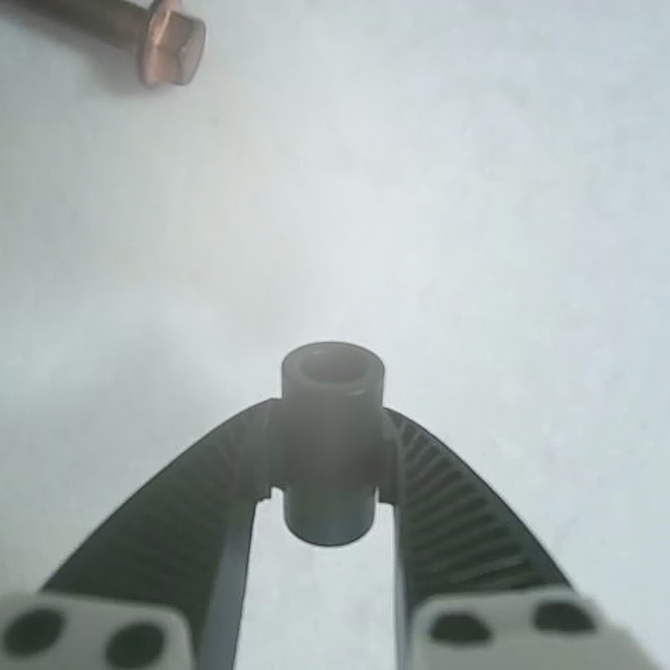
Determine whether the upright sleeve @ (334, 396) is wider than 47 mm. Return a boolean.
False
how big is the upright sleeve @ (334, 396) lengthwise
The longest side of the upright sleeve @ (334, 396) is approximately 42 mm.
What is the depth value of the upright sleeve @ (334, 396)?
In camera coordinates, the upright sleeve @ (334, 396) has a depth of 111 mm.
